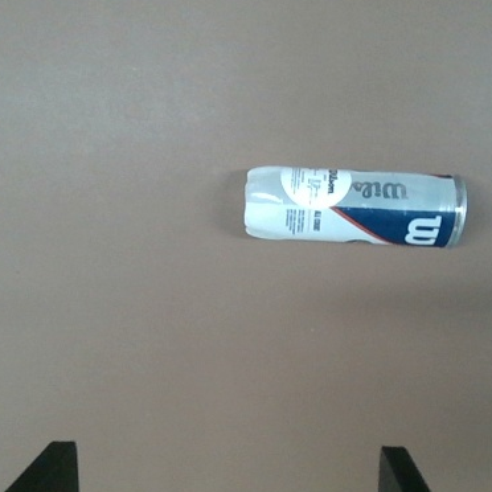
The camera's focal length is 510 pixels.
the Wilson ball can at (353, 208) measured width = 0.071 m
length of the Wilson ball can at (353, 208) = 0.218 m
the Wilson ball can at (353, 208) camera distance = 0.499 m
